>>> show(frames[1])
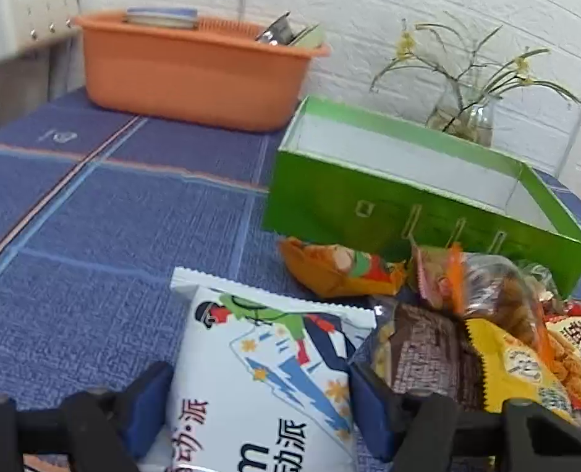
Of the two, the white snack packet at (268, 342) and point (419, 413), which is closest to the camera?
point (419, 413)
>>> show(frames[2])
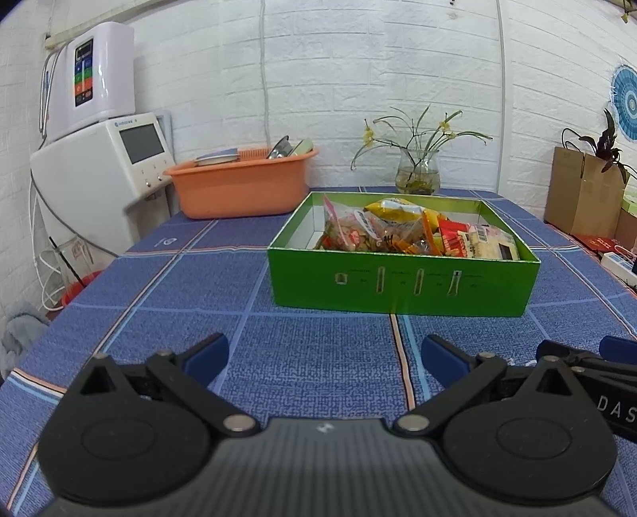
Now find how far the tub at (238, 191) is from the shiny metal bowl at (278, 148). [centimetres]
11.4 cm
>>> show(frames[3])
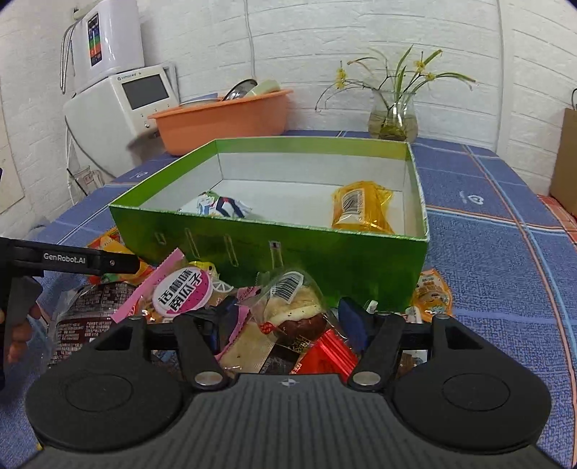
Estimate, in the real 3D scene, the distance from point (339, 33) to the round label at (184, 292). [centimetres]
67.2 cm
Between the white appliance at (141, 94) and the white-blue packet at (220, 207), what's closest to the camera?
the white-blue packet
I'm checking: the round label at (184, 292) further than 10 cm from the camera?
yes
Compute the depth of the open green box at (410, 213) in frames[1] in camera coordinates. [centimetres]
34.1 cm
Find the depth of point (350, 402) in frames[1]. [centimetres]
13.1 cm
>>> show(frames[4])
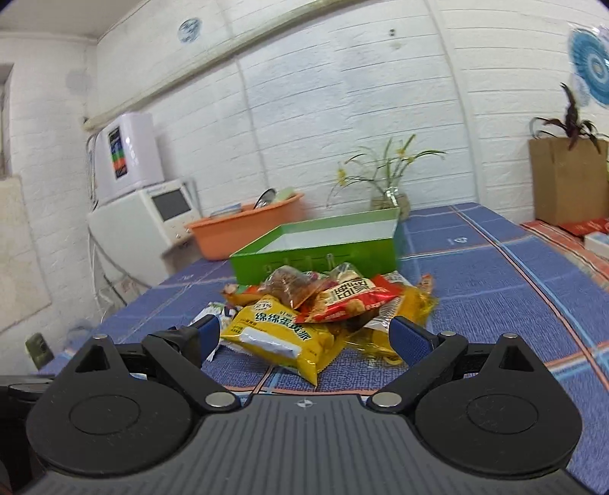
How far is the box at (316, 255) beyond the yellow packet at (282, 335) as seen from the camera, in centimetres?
16.7 cm
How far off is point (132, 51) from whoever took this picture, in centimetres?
87.6 cm
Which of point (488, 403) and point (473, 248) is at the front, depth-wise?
point (488, 403)
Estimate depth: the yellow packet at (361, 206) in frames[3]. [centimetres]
21.8 cm
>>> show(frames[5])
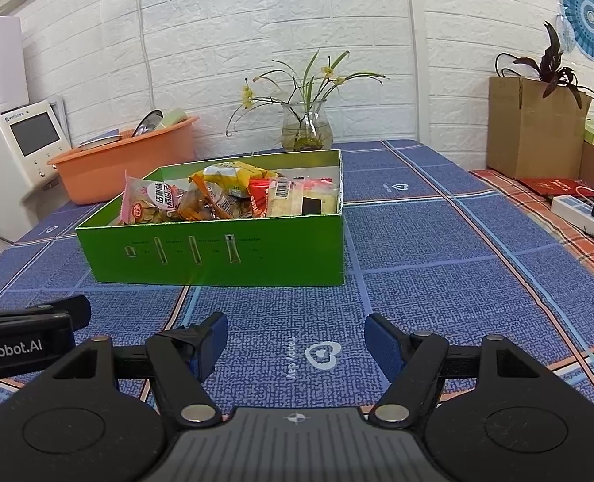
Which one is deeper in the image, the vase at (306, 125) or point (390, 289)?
the vase at (306, 125)
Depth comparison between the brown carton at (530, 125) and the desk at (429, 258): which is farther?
the brown carton
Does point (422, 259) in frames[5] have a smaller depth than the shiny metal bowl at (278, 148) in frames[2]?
yes
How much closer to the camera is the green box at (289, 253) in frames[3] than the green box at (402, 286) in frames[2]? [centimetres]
10.7 cm
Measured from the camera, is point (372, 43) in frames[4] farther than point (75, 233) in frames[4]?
no
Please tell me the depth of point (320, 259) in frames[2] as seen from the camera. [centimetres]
27.9 cm
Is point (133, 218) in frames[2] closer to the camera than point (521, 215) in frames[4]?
yes
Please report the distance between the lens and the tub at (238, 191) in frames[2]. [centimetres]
54.5 cm
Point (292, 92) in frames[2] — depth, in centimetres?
67.9 cm
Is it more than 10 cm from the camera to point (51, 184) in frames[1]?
yes
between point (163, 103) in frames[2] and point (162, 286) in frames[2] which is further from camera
point (163, 103) in frames[2]
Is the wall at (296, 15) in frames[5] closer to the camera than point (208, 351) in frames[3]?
no
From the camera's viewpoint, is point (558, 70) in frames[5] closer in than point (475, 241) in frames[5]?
no
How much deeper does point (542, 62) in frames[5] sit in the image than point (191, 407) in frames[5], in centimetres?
48.7 cm
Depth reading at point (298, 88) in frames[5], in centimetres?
64.3 cm
